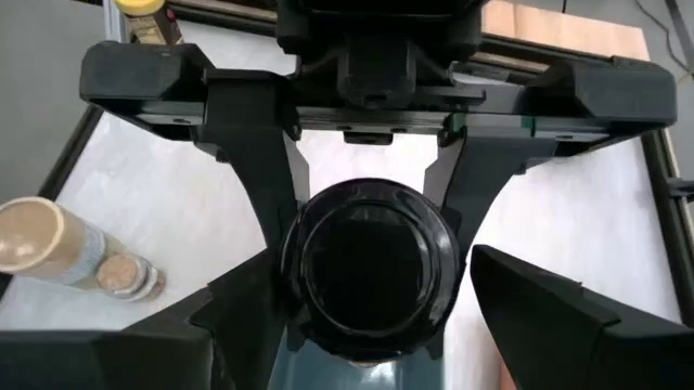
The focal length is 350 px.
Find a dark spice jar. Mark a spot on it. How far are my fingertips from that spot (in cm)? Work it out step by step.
Where the fingertips would meet: pixel (384, 256), depth ~ 10.9 cm
Dark spice jar: pixel (372, 265), depth ~ 8.7 cm
Ahead = object depth - fingertip depth = 8.7 - 10.9 = -2.2 cm
Right of the fingertips ~ -0.5 cm
Down from the fingertips ~ -0.1 cm
Total distance = sqrt(ahead**2 + right**2 + down**2) = sqrt((-2.2)**2 + (-0.5)**2 + (-0.1)**2) = 2.3 cm
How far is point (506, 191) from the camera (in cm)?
45.2
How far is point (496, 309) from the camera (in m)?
0.091
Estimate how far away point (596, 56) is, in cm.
55.5
